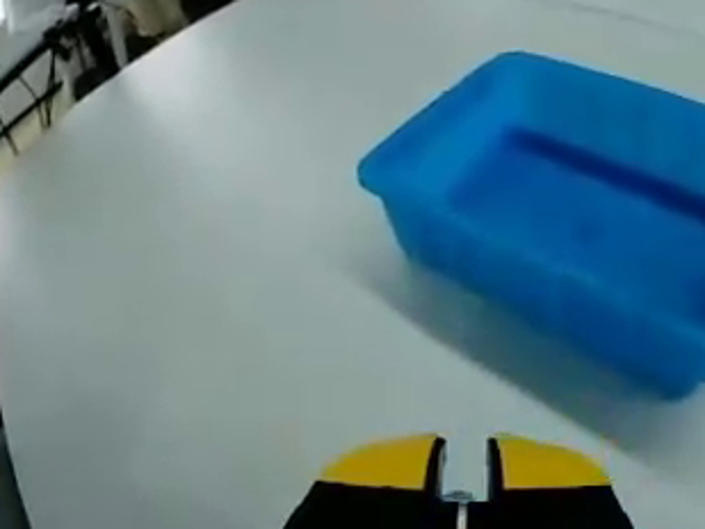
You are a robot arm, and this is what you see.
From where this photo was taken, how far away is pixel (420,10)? approx. 17.2 inches
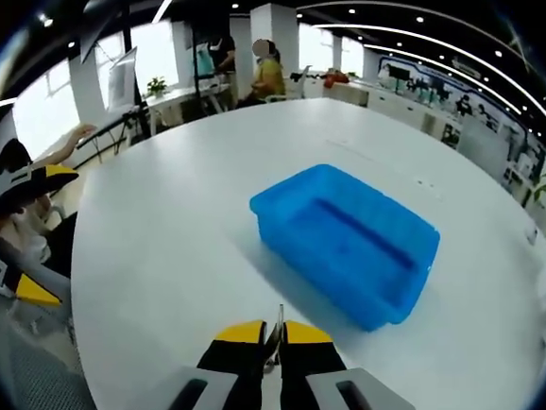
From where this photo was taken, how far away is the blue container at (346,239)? approx. 8.5 inches
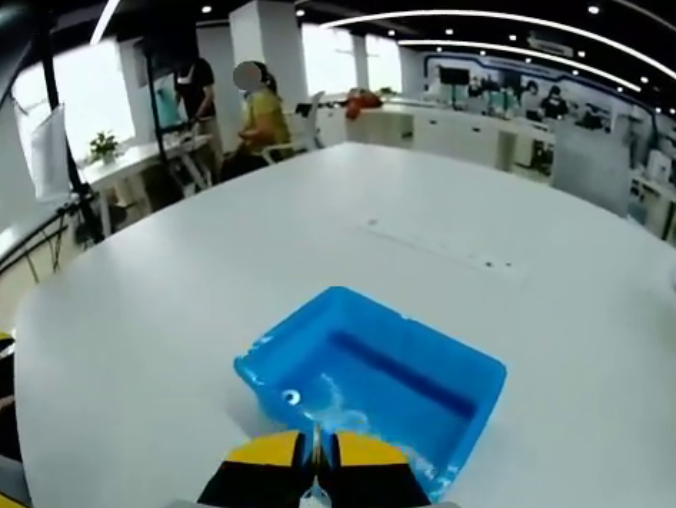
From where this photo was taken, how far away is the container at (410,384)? approx. 9.2 inches
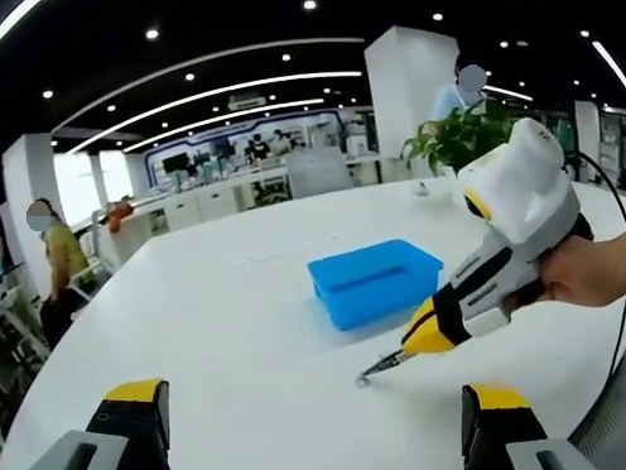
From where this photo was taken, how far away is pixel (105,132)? approx. 147.4 inches
